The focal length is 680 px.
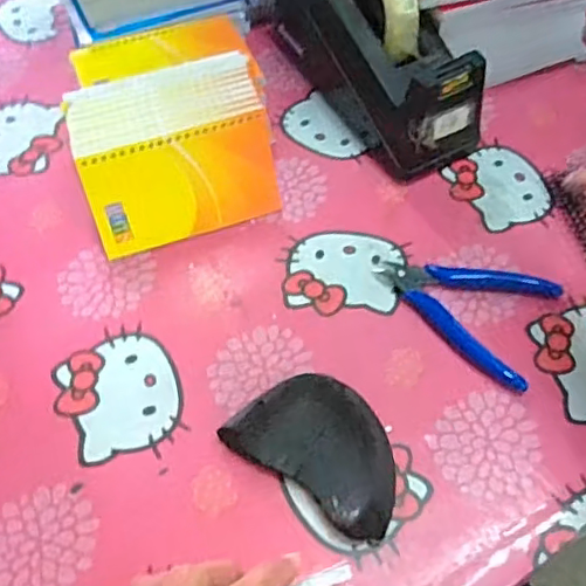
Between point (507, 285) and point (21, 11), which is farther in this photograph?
point (21, 11)

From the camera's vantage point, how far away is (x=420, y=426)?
0.427 metres

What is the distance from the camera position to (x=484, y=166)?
0.537m

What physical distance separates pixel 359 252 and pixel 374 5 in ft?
0.602

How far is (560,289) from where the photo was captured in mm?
470

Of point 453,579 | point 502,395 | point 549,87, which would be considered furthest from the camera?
point 549,87

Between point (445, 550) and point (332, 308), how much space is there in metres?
0.166

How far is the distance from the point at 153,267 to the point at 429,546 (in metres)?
0.256

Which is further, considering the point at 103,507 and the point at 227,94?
the point at 227,94

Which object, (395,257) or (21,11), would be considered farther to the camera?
(21,11)

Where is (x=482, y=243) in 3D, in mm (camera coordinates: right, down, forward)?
(140, -36, 501)

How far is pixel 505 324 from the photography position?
46.4 cm

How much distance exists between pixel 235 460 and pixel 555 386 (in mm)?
207

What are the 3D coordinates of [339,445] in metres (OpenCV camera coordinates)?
(0.027, 0.087, 0.398)

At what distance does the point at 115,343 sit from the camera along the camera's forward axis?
456 millimetres

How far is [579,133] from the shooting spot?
1.827 feet

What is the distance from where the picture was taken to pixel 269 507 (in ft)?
1.317

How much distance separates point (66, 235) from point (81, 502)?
0.196 metres

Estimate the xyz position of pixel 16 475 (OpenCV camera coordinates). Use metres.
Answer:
(-0.161, 0.106, 0.410)

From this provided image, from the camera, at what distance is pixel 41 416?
42.7 centimetres

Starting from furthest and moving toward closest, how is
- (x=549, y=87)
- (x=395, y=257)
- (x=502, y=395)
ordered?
(x=549, y=87) → (x=395, y=257) → (x=502, y=395)

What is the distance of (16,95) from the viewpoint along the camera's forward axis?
578mm

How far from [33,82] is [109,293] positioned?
23.5 cm
